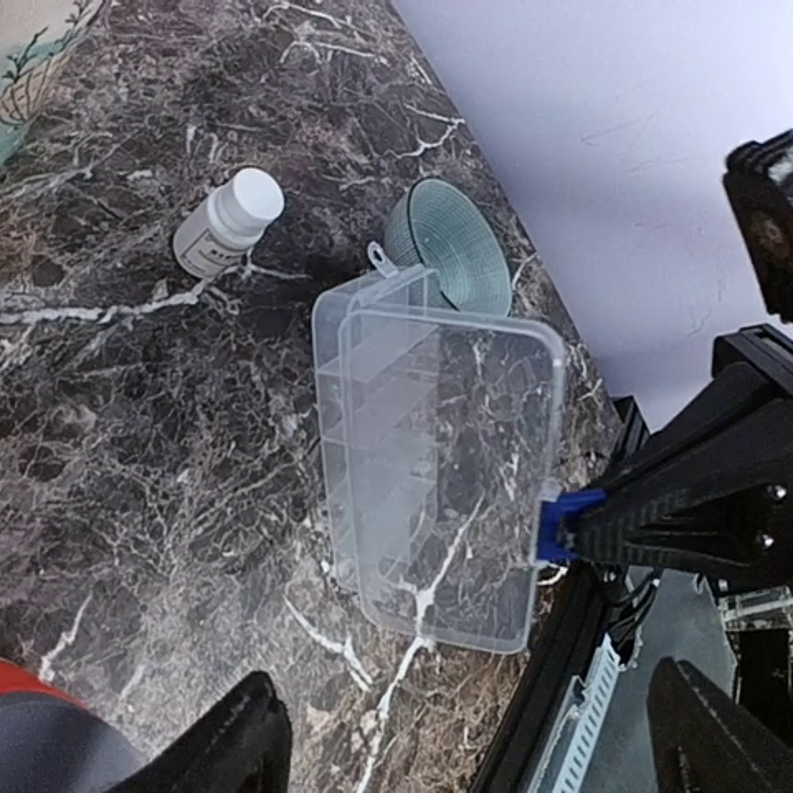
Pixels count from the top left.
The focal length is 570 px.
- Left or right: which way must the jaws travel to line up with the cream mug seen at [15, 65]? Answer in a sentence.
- It's left for the cream mug seen at [15, 65].
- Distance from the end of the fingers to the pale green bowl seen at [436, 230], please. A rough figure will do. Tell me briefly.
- 35 cm from the fingertips.
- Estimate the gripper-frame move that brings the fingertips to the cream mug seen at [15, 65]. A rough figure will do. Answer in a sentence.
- Move the gripper 16 cm left, 14 cm up and 10 cm forward.
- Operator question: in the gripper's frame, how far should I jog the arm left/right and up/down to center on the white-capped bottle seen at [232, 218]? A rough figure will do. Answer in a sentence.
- Go 10 cm left and 7 cm up.
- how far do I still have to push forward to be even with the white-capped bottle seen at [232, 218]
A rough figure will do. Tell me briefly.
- Around 18 cm to go.
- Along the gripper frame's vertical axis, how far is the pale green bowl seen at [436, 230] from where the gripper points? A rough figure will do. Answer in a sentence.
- Move the gripper 4 cm up.
